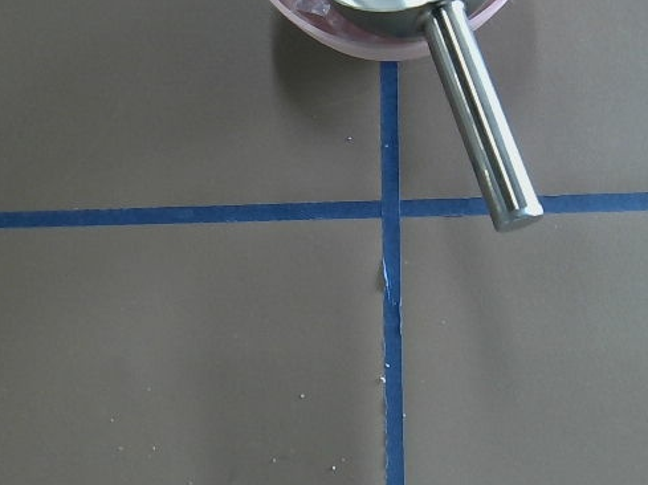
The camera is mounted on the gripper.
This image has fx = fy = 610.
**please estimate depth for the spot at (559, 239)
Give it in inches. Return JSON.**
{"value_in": 13.0}

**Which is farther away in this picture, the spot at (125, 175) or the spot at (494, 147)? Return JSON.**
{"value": "spot at (125, 175)"}

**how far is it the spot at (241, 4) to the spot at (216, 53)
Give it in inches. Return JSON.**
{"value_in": 1.3}

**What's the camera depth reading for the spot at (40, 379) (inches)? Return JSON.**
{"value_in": 14.6}

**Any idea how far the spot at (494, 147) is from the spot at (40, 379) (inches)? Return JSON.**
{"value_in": 11.6}

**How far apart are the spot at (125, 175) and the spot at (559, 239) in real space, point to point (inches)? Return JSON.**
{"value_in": 10.0}

